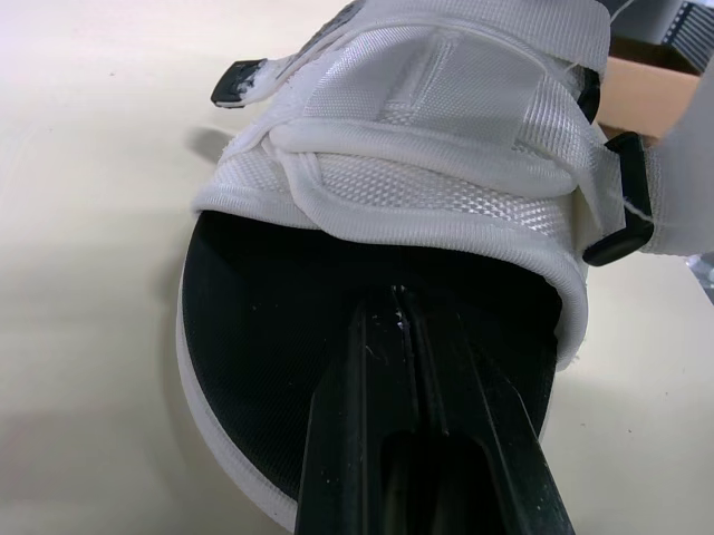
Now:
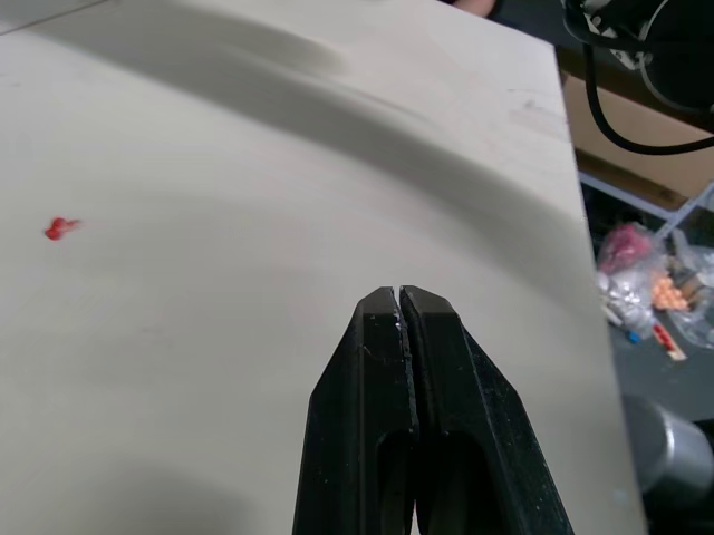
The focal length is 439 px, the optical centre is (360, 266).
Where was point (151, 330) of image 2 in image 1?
out of view
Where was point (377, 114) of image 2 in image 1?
hidden
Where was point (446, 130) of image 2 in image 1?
hidden
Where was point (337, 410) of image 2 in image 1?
on the gripper
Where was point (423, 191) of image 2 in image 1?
hidden
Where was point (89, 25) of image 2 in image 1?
out of view
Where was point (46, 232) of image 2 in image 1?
out of view
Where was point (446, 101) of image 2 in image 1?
hidden
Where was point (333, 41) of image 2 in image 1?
out of view
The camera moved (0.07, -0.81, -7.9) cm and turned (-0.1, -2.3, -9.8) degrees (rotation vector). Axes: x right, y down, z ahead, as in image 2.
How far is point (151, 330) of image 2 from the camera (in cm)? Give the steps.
Match in image 1: out of view, so can't triangulate
Depth ≈ 15.3 cm
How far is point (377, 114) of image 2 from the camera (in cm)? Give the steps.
Match in image 1: hidden, so can't triangulate
Depth ≈ 31.4 cm
